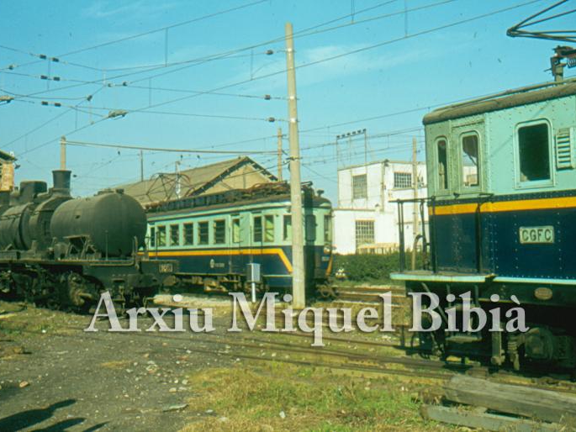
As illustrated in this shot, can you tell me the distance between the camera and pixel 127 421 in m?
6.63

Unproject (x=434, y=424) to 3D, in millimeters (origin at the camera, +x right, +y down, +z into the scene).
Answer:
(1516, 2165, 6075)

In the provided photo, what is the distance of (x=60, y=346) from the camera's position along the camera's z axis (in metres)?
11.8

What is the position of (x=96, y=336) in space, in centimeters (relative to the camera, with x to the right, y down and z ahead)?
(-419, 264, 1284)

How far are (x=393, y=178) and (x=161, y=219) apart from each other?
119ft

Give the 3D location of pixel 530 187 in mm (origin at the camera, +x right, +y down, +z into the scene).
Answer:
(3299, -384, 7985)

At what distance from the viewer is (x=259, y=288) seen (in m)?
19.9

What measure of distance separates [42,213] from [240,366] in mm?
12283

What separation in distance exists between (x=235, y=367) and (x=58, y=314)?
9363mm

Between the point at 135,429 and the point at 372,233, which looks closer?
the point at 135,429

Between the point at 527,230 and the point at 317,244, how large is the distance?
40.2 ft

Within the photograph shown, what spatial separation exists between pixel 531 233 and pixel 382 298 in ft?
27.6

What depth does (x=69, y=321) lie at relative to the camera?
50.2ft

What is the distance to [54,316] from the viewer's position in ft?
53.8

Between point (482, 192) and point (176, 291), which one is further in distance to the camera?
point (176, 291)

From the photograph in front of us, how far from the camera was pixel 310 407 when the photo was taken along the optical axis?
6.84 m

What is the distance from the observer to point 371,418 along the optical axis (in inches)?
248

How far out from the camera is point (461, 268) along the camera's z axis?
345 inches

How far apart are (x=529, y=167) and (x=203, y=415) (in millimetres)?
5425

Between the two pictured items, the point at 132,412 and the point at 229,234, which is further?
the point at 229,234

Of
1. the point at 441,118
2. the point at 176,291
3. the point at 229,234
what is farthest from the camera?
the point at 176,291

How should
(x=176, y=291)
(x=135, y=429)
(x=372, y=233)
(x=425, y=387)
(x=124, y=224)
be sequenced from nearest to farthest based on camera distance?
(x=135, y=429) < (x=425, y=387) < (x=124, y=224) < (x=176, y=291) < (x=372, y=233)

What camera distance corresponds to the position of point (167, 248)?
24.3 metres
